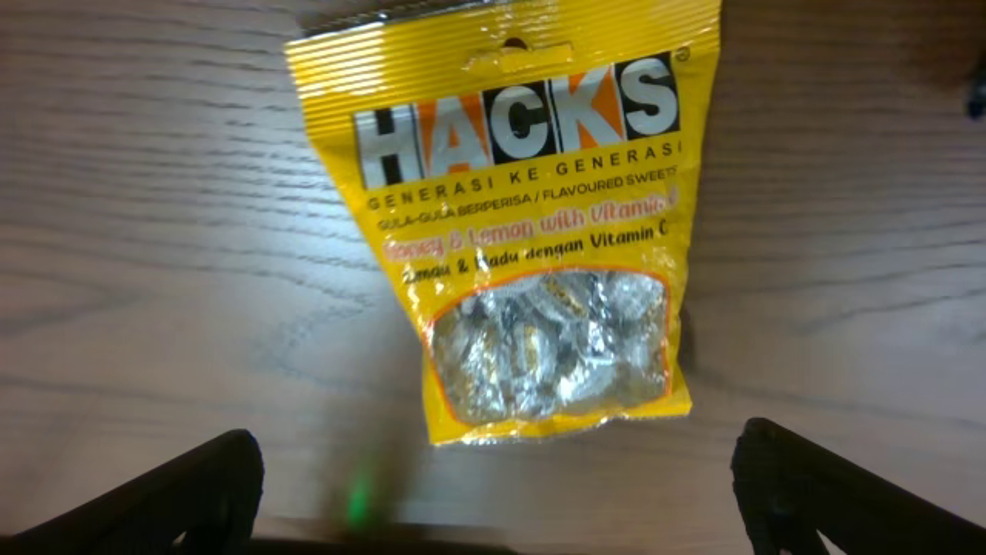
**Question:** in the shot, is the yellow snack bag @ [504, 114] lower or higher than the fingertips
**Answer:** Higher.

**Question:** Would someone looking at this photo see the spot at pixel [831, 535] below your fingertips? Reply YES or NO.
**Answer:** YES.

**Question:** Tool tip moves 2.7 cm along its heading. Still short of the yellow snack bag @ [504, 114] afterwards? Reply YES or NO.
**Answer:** YES.

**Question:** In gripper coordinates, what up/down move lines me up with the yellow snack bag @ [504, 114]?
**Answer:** Up: 5.5 cm.

